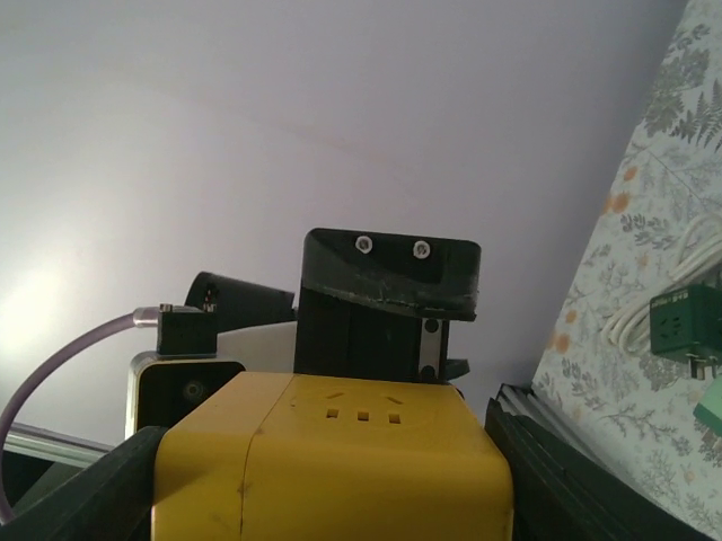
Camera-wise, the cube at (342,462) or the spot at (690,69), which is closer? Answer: The cube at (342,462)
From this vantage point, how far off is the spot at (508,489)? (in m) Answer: 0.079 meters
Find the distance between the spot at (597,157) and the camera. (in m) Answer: 0.734 meters
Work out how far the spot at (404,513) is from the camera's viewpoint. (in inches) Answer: 3.1 inches
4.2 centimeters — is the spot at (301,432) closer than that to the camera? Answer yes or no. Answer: No
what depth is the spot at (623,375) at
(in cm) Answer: 57.2 centimeters
